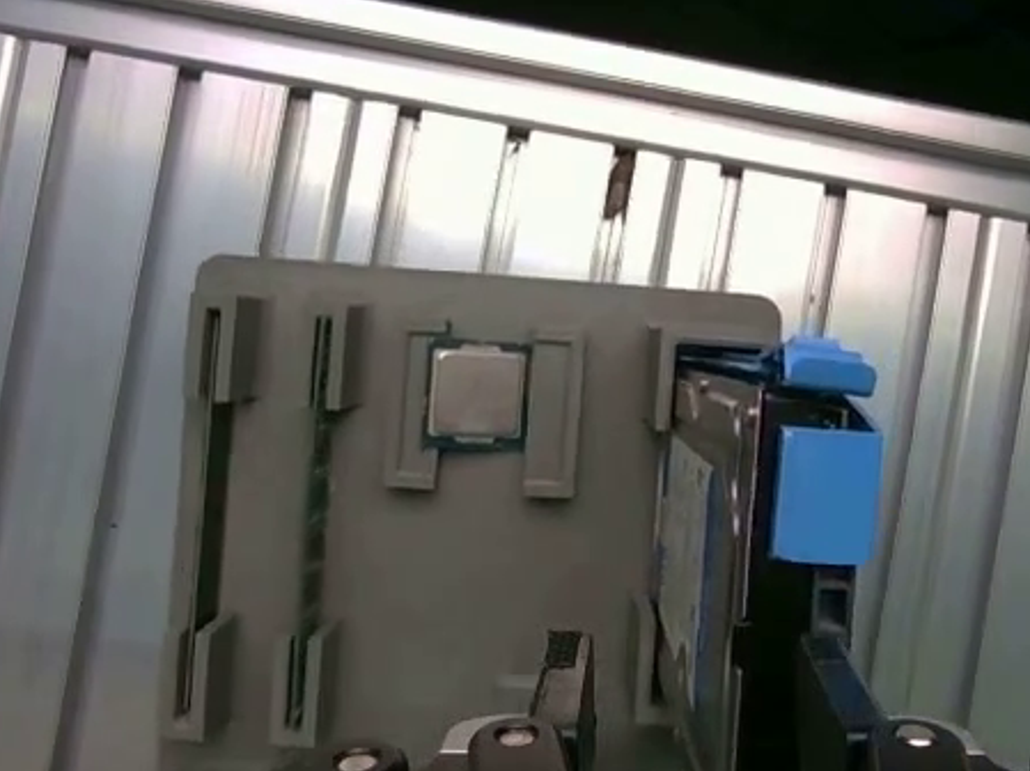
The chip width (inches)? 1.3
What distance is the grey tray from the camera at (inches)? 12.6
